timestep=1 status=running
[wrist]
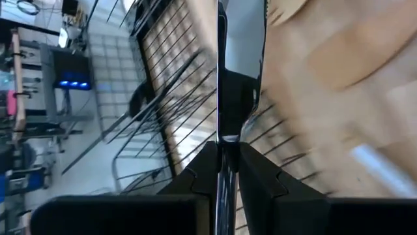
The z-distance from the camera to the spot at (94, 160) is 2.6 metres.
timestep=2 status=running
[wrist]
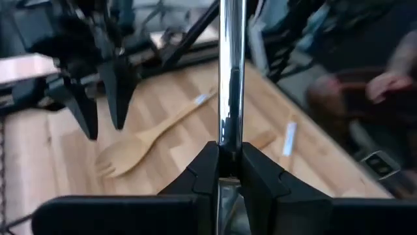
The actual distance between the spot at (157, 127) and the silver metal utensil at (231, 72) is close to 0.3 metres.
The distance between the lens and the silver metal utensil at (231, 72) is 0.1 metres.
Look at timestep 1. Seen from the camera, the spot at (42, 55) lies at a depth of 2.8 metres.
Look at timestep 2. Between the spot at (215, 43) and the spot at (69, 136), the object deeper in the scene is the spot at (215, 43).
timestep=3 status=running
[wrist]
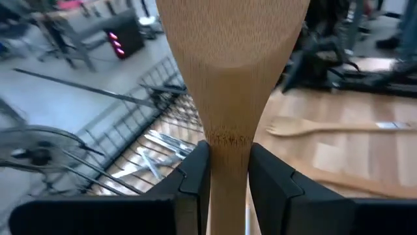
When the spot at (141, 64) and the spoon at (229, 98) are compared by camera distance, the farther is the spot at (141, 64).
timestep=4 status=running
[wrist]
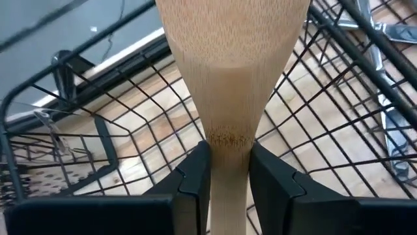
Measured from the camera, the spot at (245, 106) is 0.1 metres away.
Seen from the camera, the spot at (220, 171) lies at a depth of 0.1 metres.
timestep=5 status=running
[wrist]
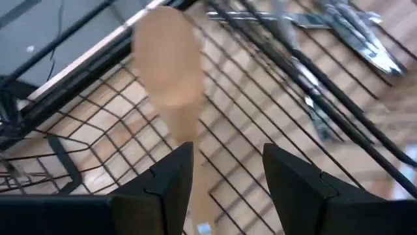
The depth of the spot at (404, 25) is 0.3 metres.
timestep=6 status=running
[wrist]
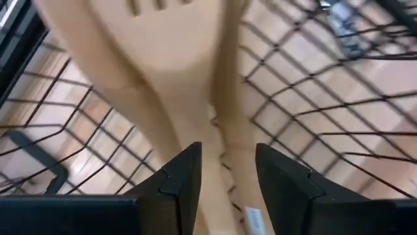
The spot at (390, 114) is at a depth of 0.2 metres.
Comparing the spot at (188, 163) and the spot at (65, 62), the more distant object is the spot at (65, 62).
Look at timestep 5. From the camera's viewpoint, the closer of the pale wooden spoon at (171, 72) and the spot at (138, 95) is the pale wooden spoon at (171, 72).
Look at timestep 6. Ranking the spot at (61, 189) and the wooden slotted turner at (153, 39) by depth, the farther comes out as the spot at (61, 189).
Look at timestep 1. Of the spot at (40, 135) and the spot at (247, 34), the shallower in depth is the spot at (247, 34).
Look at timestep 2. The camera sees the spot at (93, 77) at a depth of 0.3 metres.
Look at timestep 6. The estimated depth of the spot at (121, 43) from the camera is 0.1 metres.
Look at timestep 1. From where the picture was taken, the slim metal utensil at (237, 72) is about 0.1 metres away.
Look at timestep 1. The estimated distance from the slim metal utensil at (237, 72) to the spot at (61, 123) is 3.3 metres.
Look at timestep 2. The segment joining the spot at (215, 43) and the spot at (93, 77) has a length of 0.4 metres.
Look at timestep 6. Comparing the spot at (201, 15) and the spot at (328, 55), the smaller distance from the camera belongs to the spot at (201, 15).
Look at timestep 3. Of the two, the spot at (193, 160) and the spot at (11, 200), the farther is the spot at (11, 200).
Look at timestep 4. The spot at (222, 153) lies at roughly 0.1 metres from the camera.
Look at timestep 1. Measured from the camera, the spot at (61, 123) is 2.8 metres away.
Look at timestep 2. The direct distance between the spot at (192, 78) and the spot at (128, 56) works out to 0.3 metres.
